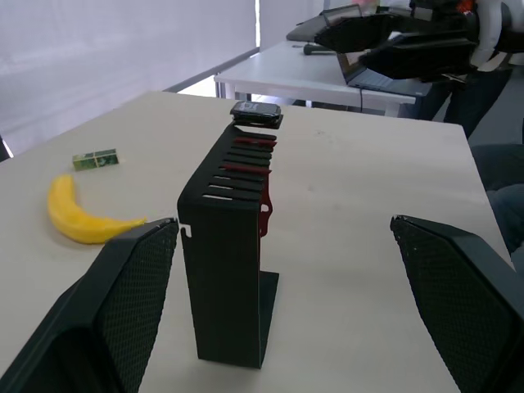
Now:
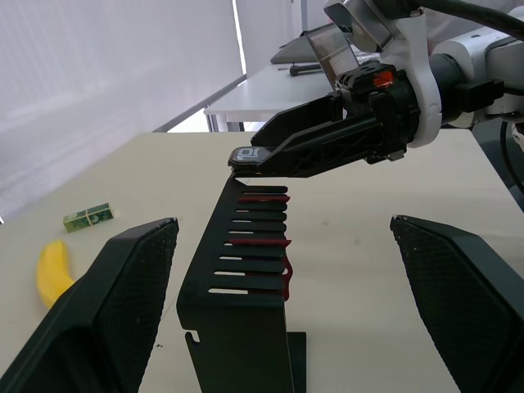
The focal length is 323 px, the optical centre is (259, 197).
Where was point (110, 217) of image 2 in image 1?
[116, 162]
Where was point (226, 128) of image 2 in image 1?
[233, 97]
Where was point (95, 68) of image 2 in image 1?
[112, 19]
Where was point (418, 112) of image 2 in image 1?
moved
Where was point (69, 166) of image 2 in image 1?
[78, 113]
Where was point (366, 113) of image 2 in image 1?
moved
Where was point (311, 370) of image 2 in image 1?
[281, 303]
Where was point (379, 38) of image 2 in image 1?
moved
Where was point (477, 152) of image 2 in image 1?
[465, 148]
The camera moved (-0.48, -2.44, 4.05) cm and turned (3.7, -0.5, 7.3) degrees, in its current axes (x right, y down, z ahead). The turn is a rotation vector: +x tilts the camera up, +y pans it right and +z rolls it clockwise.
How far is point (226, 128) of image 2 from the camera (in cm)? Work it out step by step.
In image 1: (233, 97)
Lens distortion: small
With the camera's turn undone = (233, 97) rotated by (-3.7, 0.5, -7.3) degrees = (225, 123)
Shift in y = 123 - 128 = -5 px, too small to triangulate
Depth ≈ 115.3 cm
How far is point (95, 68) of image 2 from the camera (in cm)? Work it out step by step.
In image 1: (112, 19)
Lens distortion: small
With the camera's turn undone = (112, 19) rotated by (-3.7, 0.5, -7.3) degrees = (100, 65)
Shift in x = 100 - 95 = 5 px, too small to triangulate
Depth ≈ 84.1 cm
